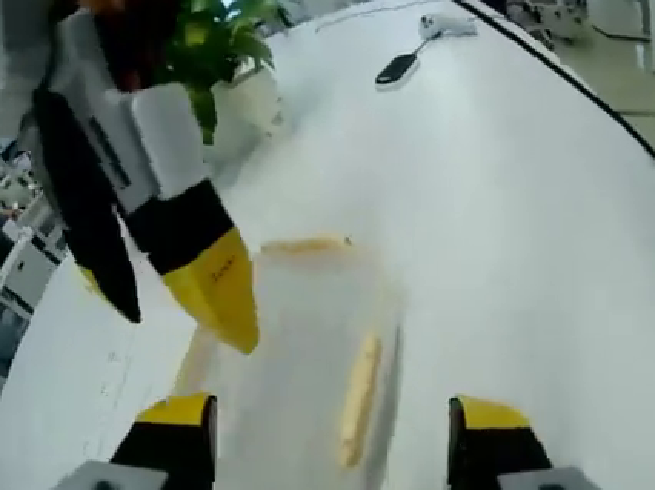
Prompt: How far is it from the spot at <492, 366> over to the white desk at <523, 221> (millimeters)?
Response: Roughly 122 millimetres in a straight line.

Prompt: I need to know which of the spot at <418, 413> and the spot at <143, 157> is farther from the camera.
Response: My answer is the spot at <418, 413>.

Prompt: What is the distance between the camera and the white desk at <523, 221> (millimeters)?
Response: Approximately 228 millimetres.

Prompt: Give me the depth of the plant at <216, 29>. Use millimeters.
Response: Roughly 334 millimetres from the viewpoint.

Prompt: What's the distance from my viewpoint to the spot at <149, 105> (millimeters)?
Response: 65 millimetres.

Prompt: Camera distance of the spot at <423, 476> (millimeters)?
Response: 149 millimetres or so.

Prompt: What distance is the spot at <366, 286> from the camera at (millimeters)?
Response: It's about 255 millimetres away.

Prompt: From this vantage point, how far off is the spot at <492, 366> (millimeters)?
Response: The camera is 175 millimetres from the spot at <492, 366>.

